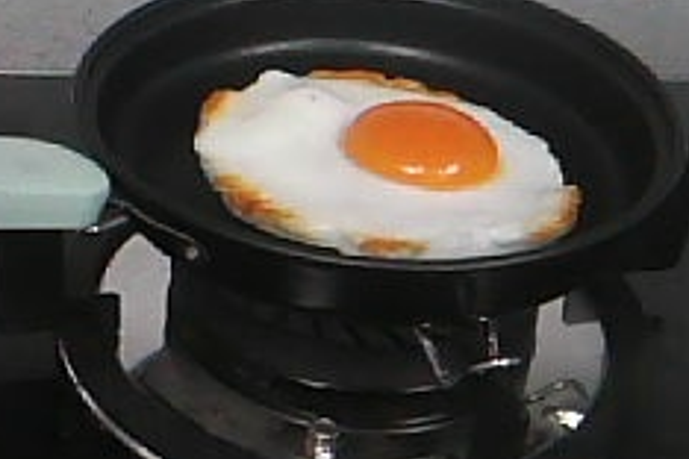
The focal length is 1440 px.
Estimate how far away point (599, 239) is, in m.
0.34
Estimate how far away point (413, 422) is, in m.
0.39
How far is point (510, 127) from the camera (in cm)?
41.4
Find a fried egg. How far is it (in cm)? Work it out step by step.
Location: (345, 160)
Edge pixels: (201, 164), (557, 164)
Span in the image = 557 - 201 = 356 px
Real span ≈ 9.9 cm
Depth = focal length × real span / span in the image = 1440 × 9.9 / 356 = 40.0 cm
